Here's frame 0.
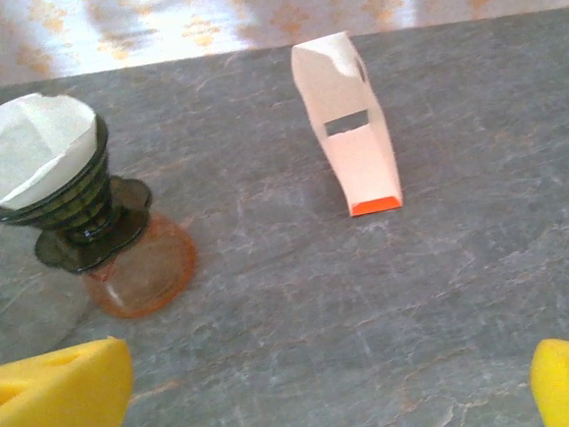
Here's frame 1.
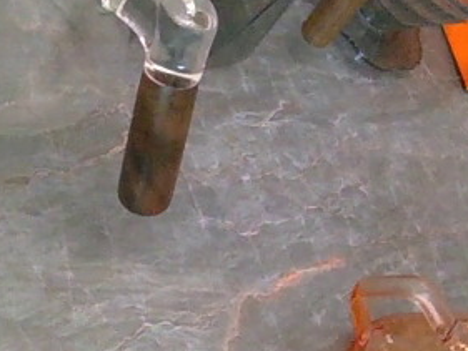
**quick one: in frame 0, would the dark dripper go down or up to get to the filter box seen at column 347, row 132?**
Up.

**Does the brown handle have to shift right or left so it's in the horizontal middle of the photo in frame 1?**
Right.

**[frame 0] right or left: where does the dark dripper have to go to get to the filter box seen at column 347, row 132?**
Right.

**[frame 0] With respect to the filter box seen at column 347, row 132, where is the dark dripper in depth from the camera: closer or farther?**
Closer.

